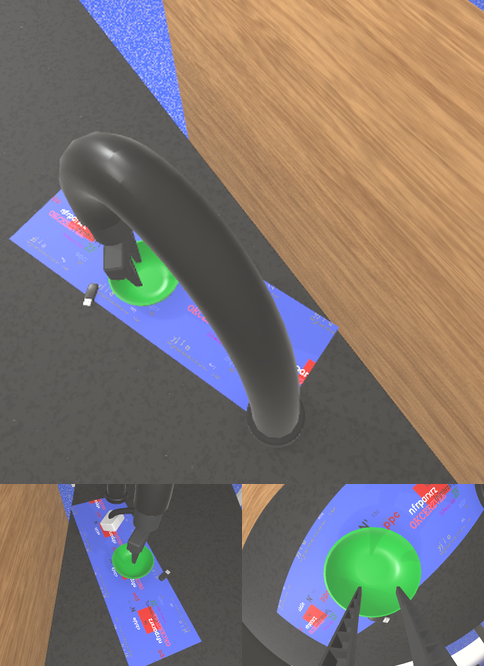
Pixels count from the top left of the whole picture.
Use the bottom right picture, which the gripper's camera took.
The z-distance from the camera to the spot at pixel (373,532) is 12 centimeters.
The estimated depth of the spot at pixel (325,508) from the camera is 14 centimeters.
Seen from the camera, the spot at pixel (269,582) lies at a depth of 20 centimeters.
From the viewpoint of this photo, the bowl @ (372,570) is 17 centimeters away.
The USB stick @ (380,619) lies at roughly 20 centimeters from the camera.
